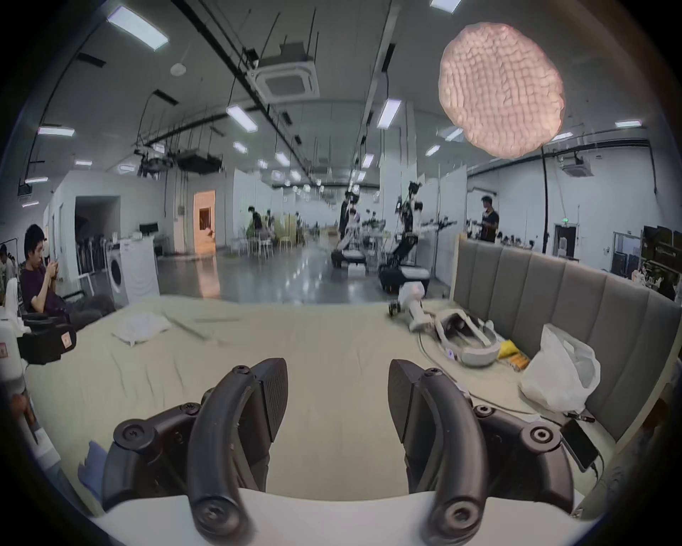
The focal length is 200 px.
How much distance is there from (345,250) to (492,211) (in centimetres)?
328.4

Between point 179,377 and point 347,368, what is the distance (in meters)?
0.502

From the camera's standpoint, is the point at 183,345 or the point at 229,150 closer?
the point at 183,345

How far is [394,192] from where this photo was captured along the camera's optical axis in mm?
5665

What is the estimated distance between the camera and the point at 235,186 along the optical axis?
238.86 inches

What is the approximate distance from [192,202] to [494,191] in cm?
1166.6

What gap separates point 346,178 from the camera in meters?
7.381

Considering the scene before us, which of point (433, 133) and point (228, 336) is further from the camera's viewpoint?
point (433, 133)

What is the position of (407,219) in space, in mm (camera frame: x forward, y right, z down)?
(2576, 897, -722)

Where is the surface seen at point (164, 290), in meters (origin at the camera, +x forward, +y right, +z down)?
(2.500, -2.933, 0.287)

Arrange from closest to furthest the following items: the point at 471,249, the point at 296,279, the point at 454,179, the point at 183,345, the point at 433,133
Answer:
the point at 183,345 < the point at 471,249 < the point at 454,179 < the point at 296,279 < the point at 433,133

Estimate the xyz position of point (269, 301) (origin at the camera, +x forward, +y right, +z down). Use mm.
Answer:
(2406, -893, 354)

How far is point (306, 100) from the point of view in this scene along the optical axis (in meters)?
4.700

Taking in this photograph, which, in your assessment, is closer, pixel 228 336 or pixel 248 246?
pixel 228 336

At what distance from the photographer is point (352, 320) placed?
2.837 ft

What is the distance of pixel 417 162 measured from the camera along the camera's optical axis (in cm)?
592.3

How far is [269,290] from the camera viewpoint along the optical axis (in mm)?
2814

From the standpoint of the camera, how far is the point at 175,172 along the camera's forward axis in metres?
5.043

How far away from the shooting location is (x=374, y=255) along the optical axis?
175.29 inches

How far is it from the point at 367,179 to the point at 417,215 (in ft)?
17.519

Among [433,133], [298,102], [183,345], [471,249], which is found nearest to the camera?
[183,345]

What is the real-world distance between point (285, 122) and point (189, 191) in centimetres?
431.7

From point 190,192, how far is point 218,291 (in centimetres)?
587.4
